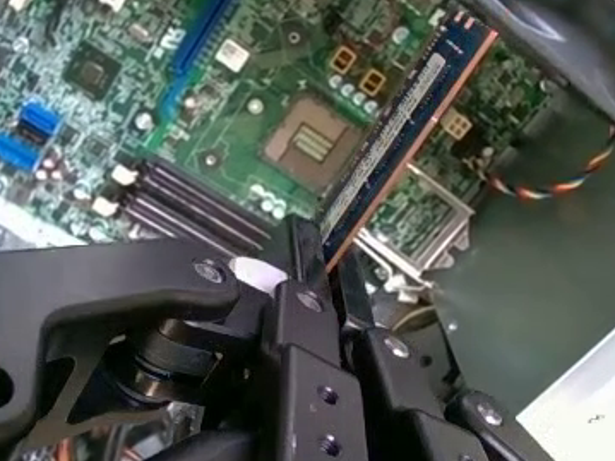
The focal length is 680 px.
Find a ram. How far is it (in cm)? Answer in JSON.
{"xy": [411, 134], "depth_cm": 13.3}
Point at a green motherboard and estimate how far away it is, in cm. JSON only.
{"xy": [131, 65], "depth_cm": 32.8}
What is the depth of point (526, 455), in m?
0.107
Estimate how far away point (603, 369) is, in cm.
25.5
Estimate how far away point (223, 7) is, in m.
0.315
